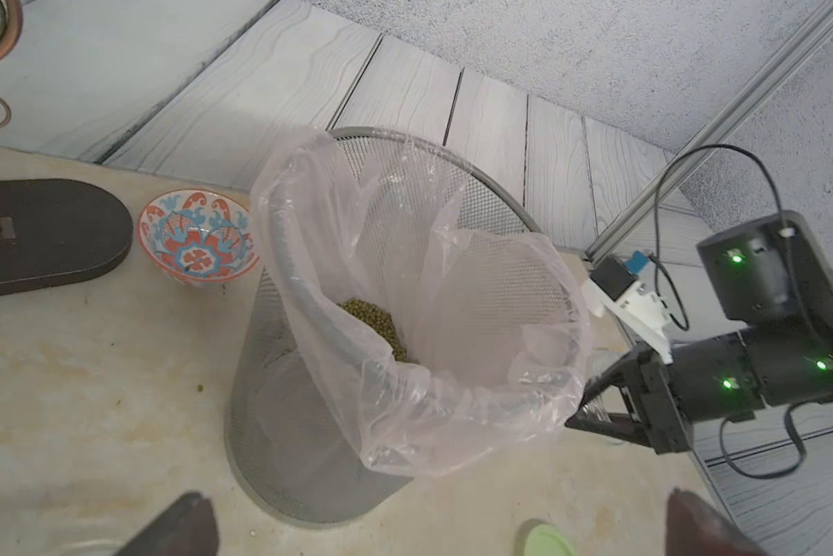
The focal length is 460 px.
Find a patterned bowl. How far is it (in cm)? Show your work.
Position in the image: (198, 248)
Opposite edges: (184, 188), (205, 286)
Apparent size = sqrt((205 - 184)^2 + (286 - 188)^2) = 100 px
True size ≈ 10.7 cm
Distance = focal length * true size / apparent size = 460 * 10.7 / 100 = 49.2 cm
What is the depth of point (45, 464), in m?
0.356
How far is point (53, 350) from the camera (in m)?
0.405
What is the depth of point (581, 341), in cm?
31.8
